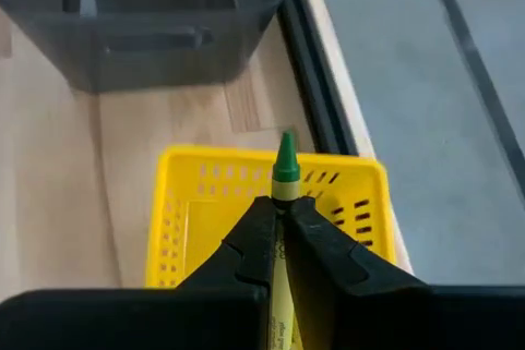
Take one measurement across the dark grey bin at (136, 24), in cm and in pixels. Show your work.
Real span ~ 11.7 cm
Edges: (20, 27), (265, 27)
Span in pixels = 265 - 20 = 245 px
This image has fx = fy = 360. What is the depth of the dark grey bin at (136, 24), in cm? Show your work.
Depth = focal length * real span / span in pixels = 360 * 11.7 / 245 = 17.2 cm
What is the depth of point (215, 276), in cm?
6.2
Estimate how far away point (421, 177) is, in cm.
116.3
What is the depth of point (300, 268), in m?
0.085
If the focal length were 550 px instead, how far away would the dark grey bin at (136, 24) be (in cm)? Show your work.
Depth = focal length * real span / span in pixels = 550 * 11.7 / 245 = 26.3 cm
